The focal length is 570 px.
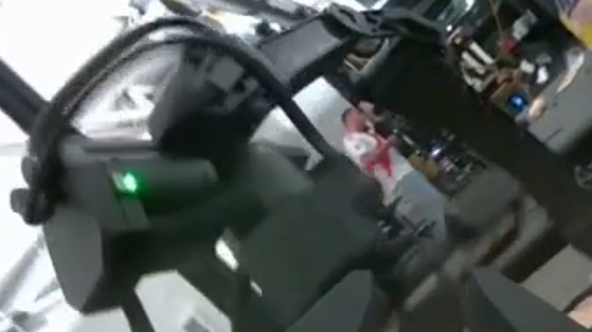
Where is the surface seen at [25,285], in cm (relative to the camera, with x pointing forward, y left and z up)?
(479.3, 213.7, -96.4)

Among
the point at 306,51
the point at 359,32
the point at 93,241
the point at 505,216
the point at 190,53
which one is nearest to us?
the point at 93,241

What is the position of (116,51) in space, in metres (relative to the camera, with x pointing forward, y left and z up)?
(0.295, 0.086, 0.055)

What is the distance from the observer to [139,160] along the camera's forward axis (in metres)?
0.264

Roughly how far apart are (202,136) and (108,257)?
8.4 cm

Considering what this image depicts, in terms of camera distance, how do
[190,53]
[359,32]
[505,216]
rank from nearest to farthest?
[505,216] < [190,53] < [359,32]

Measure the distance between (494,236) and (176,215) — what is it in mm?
149

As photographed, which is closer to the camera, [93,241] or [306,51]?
[93,241]

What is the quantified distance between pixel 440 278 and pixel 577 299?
59.9 cm

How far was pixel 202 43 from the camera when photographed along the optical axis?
0.323m

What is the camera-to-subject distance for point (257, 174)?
0.962 ft

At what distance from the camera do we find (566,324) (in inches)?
2.94

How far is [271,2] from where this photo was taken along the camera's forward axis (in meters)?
3.586

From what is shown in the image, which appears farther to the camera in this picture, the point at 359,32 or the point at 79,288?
the point at 359,32

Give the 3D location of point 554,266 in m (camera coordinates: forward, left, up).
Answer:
(0.969, -0.466, -0.180)

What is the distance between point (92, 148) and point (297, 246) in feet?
0.339

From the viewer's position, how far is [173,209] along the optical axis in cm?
25.8

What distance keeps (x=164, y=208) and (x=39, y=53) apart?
368.6 centimetres

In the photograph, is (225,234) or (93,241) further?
(225,234)

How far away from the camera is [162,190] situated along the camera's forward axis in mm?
257

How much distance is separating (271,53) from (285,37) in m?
0.038

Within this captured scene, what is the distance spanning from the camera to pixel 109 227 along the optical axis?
240mm

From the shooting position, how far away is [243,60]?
0.320 metres
